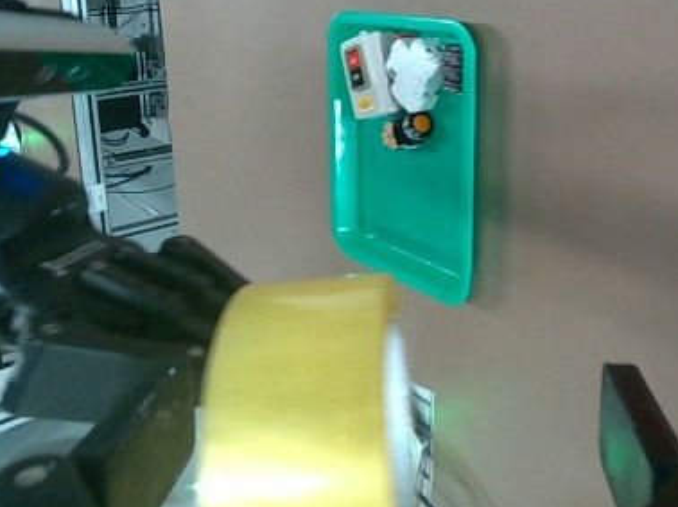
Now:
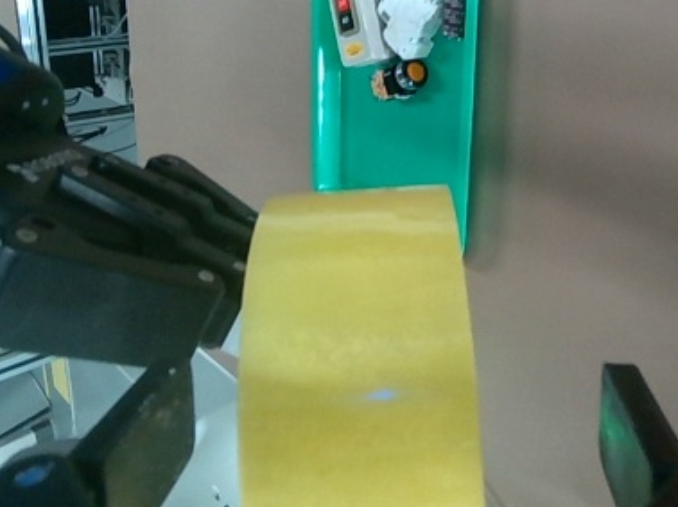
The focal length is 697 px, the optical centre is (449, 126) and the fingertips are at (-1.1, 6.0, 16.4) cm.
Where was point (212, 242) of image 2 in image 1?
[206, 318]
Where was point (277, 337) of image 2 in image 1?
[230, 410]
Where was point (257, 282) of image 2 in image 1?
[220, 365]
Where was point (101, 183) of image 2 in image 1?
[116, 273]
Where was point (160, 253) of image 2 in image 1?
[160, 332]
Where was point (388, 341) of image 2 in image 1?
[318, 413]
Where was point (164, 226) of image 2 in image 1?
[165, 308]
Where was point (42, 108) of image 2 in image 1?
[69, 211]
